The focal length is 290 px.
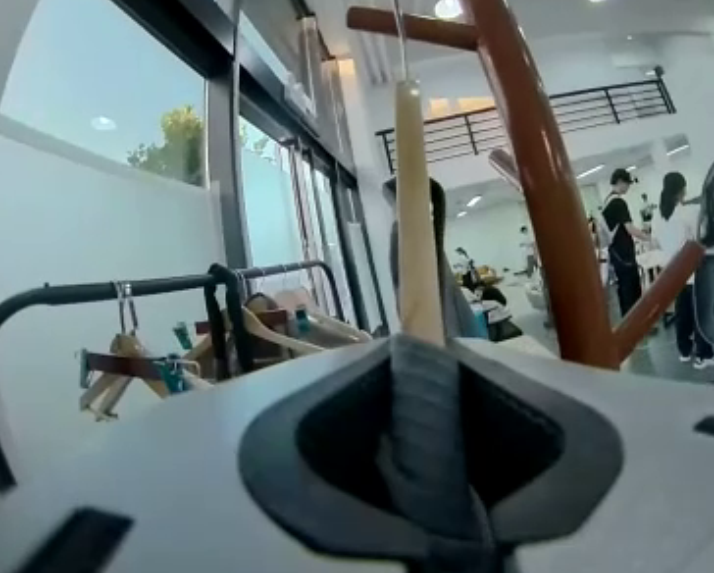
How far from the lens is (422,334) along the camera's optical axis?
101mm

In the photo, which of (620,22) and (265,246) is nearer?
(265,246)

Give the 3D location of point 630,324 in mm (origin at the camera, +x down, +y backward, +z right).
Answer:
(34, -132, 153)

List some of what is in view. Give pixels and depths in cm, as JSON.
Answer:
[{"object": "pole", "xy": [526, 142], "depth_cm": 12.7}]

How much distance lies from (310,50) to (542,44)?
4.401 meters

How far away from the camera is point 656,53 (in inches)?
106.91

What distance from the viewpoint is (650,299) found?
126 millimetres

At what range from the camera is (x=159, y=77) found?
2.851 ft

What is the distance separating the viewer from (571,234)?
128 millimetres

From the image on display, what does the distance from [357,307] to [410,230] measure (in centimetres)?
276.2

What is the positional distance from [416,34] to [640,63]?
7143mm

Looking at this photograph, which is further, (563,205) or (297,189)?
(297,189)

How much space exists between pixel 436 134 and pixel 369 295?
10.129 feet

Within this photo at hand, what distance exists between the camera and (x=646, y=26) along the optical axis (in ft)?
7.631

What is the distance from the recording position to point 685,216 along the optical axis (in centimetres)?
127.9

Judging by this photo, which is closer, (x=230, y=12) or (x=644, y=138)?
(x=230, y=12)

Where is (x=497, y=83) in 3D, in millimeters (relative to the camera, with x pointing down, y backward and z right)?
(-114, -128, 78)

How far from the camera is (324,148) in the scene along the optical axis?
2.402m
